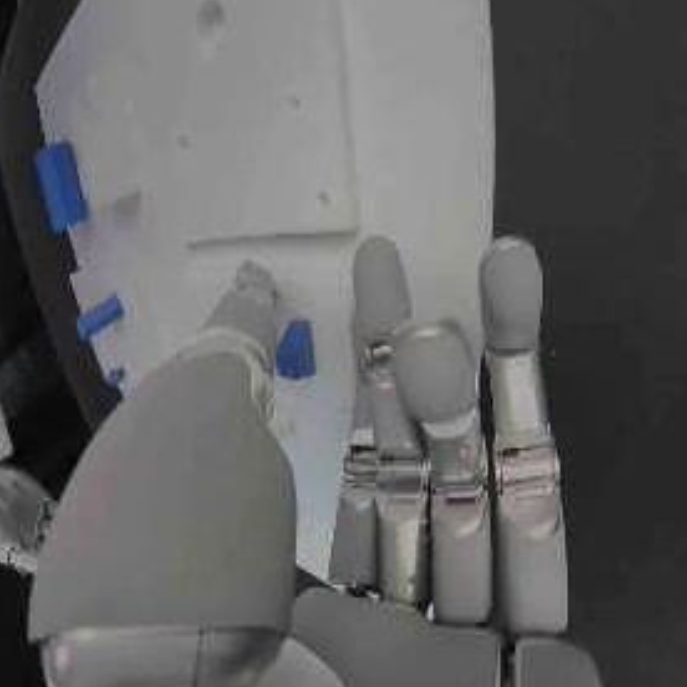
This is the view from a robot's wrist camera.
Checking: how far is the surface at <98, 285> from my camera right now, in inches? 9.9
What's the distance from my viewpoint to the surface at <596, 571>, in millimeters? 129
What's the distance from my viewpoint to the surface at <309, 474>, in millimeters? 208
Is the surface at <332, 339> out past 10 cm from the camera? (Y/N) Y
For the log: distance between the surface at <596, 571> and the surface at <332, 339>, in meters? 0.164
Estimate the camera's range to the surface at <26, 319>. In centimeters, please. 77.0
